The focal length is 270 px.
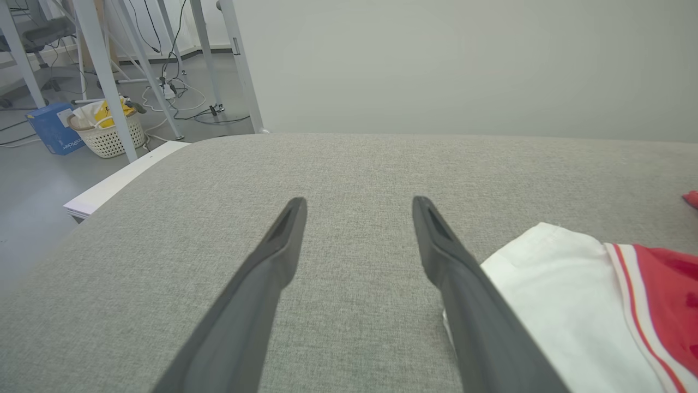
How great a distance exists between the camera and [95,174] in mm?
1098

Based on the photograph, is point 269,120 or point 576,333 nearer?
point 576,333

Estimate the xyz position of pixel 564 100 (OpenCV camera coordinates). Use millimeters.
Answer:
(437, -174, 524)

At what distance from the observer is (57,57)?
2.18 metres

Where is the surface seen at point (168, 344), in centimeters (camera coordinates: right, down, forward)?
(-11.7, 10.2, 16.5)

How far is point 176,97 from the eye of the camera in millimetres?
1770

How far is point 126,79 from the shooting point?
2.16 metres

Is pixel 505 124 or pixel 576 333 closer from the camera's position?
pixel 576 333

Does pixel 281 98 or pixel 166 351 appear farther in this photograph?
pixel 281 98

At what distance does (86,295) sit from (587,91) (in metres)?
0.79

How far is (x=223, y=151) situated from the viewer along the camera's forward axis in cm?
37.5

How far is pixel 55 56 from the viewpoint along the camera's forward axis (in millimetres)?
2169

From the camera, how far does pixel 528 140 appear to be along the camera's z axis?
363 millimetres

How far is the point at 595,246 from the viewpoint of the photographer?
0.607 ft

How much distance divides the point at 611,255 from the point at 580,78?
485 millimetres

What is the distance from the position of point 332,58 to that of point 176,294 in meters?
0.51

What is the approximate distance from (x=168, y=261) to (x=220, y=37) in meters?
3.04
